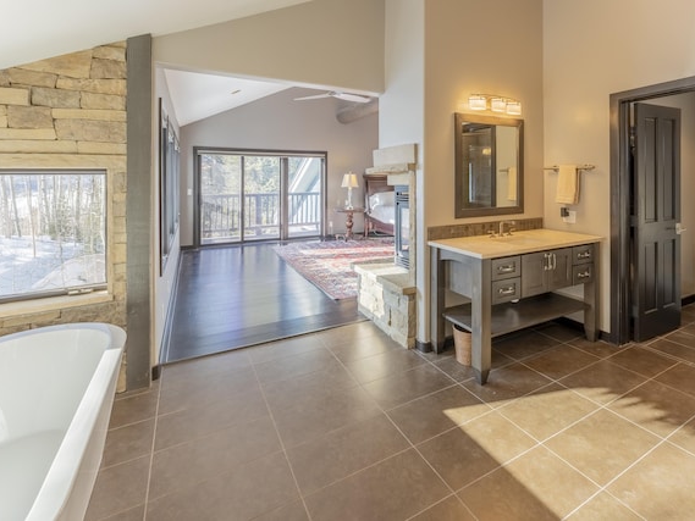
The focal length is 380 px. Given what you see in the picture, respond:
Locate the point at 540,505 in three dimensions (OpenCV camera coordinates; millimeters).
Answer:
(838, 1064, 1632)

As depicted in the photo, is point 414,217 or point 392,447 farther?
point 414,217

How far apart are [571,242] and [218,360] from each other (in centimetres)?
301

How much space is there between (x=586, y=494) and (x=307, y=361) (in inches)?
79.3

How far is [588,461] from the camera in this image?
1877 mm

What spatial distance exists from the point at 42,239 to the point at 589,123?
428 centimetres

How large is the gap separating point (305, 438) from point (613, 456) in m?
1.61

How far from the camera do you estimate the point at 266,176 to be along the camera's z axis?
9.42 meters

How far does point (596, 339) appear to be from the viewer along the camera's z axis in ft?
10.9

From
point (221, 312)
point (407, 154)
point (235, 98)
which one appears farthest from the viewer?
point (235, 98)

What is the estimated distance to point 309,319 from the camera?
13.4 ft

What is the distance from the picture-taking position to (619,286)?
10.4 ft

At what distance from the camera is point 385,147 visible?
3.59m

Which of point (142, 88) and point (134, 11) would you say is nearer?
point (134, 11)

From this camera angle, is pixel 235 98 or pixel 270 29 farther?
pixel 235 98

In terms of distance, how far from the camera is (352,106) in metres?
8.96

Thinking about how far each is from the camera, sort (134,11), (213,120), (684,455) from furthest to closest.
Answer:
(213,120) > (134,11) > (684,455)

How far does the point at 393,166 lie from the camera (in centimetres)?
334

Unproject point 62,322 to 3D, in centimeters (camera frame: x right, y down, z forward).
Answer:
(-180, 40, 253)

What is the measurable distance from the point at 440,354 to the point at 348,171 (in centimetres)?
757

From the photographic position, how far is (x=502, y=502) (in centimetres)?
166

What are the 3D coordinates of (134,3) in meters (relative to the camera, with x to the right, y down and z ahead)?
(-1.13, -1.38, 2.11)

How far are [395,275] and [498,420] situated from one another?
67.3 inches
